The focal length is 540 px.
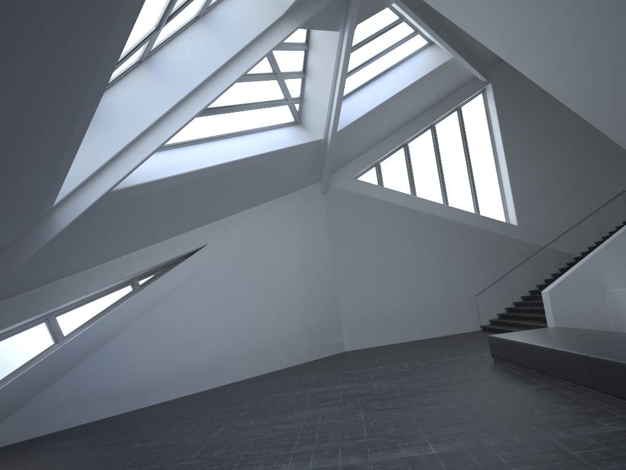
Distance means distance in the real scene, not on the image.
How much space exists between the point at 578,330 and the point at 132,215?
924cm

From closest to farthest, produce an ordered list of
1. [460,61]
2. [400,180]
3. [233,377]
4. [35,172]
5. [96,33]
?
[96,33] → [35,172] → [233,377] → [460,61] → [400,180]

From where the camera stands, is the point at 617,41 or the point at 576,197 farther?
the point at 576,197

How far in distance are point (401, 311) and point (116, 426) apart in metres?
11.8

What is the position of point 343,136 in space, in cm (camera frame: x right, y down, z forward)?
(105, -333, 1841)

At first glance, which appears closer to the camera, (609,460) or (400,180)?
(609,460)

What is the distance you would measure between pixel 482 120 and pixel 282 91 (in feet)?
32.6

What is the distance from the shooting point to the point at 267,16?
38.5 ft

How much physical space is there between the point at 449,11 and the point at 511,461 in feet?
37.9

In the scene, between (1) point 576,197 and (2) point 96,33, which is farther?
(1) point 576,197

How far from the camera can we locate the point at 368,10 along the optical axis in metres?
14.9

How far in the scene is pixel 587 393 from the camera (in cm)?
710

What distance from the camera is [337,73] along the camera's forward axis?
51.9ft

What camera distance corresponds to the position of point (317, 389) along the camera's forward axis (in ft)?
35.7

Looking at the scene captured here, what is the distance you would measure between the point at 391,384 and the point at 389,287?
30.3ft

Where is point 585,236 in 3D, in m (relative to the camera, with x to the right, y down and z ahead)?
(10.88, 0.06, 21.65)

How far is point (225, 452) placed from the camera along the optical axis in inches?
265

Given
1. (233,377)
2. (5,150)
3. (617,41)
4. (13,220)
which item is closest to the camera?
(5,150)

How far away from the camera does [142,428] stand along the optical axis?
9.22m

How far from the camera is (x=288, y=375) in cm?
1396

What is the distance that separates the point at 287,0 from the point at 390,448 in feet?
30.6

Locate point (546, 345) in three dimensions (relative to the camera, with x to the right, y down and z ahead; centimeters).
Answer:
(362, 171, 841)

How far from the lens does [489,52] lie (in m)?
21.0
